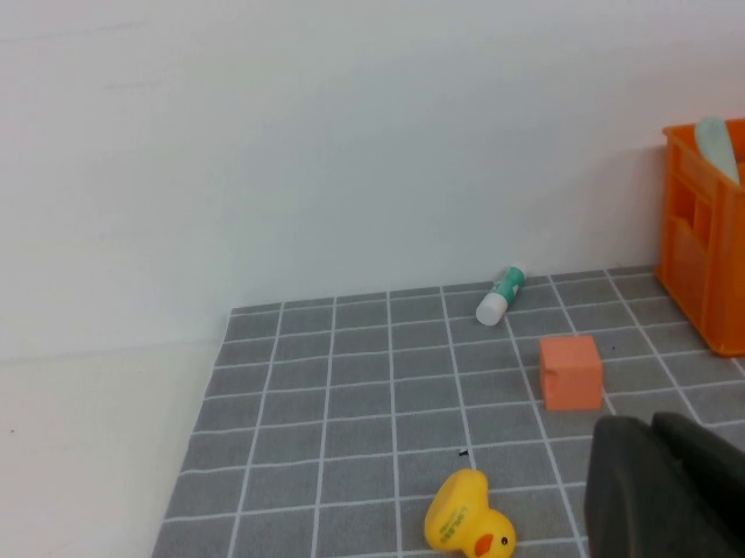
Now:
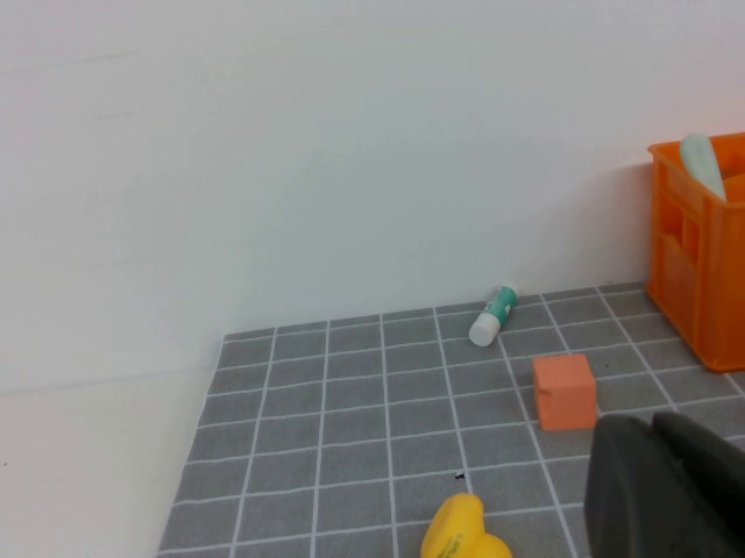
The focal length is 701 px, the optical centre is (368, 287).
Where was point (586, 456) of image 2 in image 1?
[589, 437]
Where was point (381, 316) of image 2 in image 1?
[388, 294]
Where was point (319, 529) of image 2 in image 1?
[323, 501]
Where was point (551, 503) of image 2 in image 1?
[554, 482]
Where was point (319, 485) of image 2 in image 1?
[324, 458]
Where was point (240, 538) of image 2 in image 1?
[245, 508]
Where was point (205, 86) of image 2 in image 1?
[217, 57]
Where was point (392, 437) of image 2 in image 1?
[397, 413]
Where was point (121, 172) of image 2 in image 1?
[131, 142]
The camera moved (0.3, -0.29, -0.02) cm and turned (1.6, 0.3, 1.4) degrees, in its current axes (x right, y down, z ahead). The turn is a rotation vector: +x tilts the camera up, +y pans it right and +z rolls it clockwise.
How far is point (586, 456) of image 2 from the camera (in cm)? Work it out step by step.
Match in image 1: (589, 437)
Lens distortion: small
Corrected for the turn = (589, 437) rotated by (-1.6, -0.3, -1.4) degrees = (590, 452)
Disparity in x = 590 − 586 = 4 px, too small to triangulate
Estimated depth ≈ 45.7 cm
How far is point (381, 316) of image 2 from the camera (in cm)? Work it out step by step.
Match in image 1: (388, 294)
Lens distortion: small
Corrected for the turn = (388, 294) rotated by (-1.6, -0.3, -1.4) degrees = (385, 313)
Disparity in x = 385 − 381 = 4 px, too small to triangulate
Estimated depth ≈ 66.1 cm
